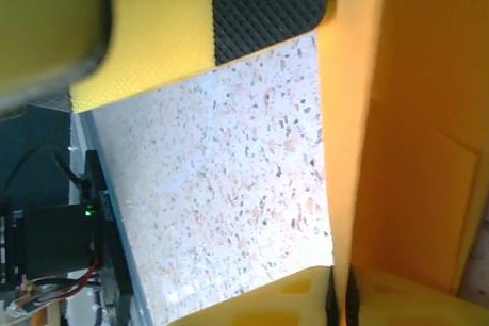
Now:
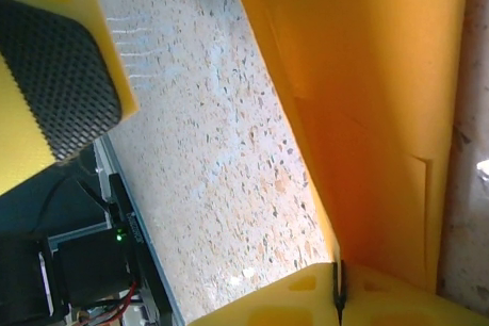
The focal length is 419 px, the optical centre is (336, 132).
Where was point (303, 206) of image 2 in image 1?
[312, 163]
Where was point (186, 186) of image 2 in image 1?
[179, 156]
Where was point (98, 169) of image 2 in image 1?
[72, 148]
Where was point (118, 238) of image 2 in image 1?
[87, 213]
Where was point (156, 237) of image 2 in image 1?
[129, 214]
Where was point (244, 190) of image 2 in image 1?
[248, 153]
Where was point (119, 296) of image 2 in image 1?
[73, 277]
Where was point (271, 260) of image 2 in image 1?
[265, 222]
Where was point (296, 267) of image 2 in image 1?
[294, 226]
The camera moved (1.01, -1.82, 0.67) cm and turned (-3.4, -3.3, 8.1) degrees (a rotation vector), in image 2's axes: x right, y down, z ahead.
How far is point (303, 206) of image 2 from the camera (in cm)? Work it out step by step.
In image 1: (312, 163)
Lens distortion: small
With the camera's turn undone = (312, 163) rotated by (3.4, 3.3, -8.1) degrees = (339, 139)
Disparity in y = 139 - 206 = -67 px
Pixels from centre = 139 - 132 = 7 px
Depth = (focal length * move down - pixels from centre * move ahead) / disparity = (419 * (-1.82) - 7 * 0.67) / (-67) = (-762.58 - 4.69) / (-67) = -767.27 / (-67) = 11.5 cm
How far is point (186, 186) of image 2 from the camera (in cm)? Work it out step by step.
In image 1: (179, 156)
Lens distortion: small
With the camera's turn undone = (179, 156) rotated by (3.4, 3.3, -8.1) degrees = (209, 151)
Disparity in y = 151 - 186 = -35 px
Pixels from centre = 151 - 132 = 19 px
Depth = (focal length * move down - pixels from centre * move ahead) / disparity = (419 * (-1.82) - 19 * 0.67) / (-35) = (-762.58 - 12.73) / (-35) = -775.31 / (-35) = 22.2 cm
